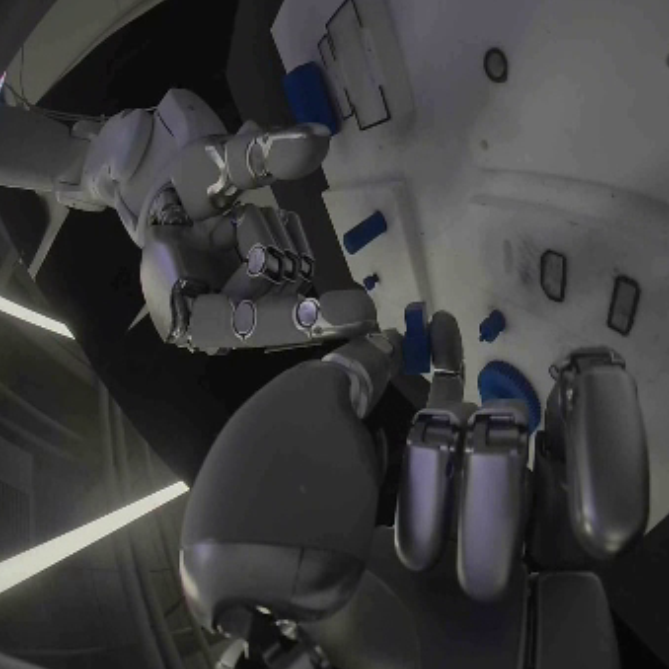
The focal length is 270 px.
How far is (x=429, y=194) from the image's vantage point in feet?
0.57

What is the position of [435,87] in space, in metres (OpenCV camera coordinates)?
(0.050, -0.114, 0.121)

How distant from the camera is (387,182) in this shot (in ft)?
0.67

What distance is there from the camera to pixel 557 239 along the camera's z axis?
92 millimetres

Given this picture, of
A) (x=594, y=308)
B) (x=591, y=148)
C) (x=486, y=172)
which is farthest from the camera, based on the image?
(x=486, y=172)

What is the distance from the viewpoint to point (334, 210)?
0.30 metres

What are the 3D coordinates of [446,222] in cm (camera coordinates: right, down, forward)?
(7.6, -6.5, 17.1)

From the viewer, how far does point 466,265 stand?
174 millimetres

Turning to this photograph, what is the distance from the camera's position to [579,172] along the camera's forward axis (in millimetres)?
69

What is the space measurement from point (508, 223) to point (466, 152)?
1.62 inches

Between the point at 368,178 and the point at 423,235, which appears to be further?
the point at 368,178

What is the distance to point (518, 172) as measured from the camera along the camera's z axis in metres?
0.10

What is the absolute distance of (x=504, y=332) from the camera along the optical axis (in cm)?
16.7

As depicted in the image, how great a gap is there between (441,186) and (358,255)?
155mm

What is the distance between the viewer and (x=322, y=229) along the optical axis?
1.426 ft

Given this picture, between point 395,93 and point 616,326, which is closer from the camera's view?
point 616,326

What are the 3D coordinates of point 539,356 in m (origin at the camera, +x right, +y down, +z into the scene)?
(0.135, 0.008, 0.142)

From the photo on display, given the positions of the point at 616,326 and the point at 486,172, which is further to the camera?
the point at 486,172

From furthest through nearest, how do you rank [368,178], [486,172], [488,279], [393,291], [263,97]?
1. [263,97]
2. [393,291]
3. [368,178]
4. [488,279]
5. [486,172]

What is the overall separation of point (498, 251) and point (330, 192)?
20.5 cm

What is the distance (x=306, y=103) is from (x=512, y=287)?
7.93 inches

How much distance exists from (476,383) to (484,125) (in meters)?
0.20

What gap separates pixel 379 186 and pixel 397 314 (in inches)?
5.66
